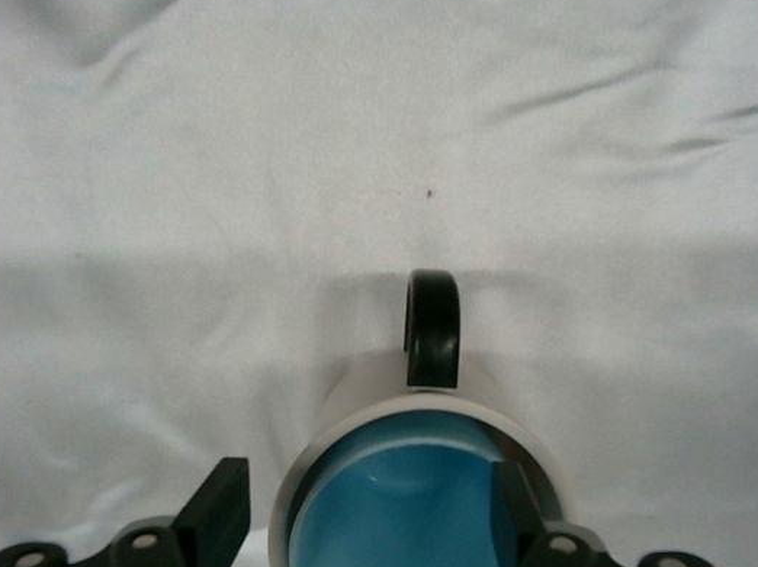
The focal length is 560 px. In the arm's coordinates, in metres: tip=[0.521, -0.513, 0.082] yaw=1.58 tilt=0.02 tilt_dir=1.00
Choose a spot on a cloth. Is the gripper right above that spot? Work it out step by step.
Cloth: pixel (212, 138)
Going straight down, the gripper lands at: (373, 459)
Gap right in the picture ~ -0.067 m
Gap up in the picture ~ 0.119 m
Picture right, in the arm's axes = (cos(yaw), sin(yaw)) = (cos(1.58), sin(1.58)) = (-0.009, 1.000)
Picture up, in the arm's axes = (-sin(yaw), cos(yaw)) = (-1.000, -0.009)
Move = gap right * picture right + gap up * picture up = -0.067 * (-0.009, 1.000) + 0.119 * (-1.000, -0.009) = (-0.118, -0.068) m
New position = tip + move = (0.521, -0.513) + (-0.118, -0.068) = (0.403, -0.581) m
Length of the move = sqrt((-0.118)**2 + (-0.068)**2) = 0.136 m
Lined up (within 0.02 m)? 0.136 >= 0.02, so no
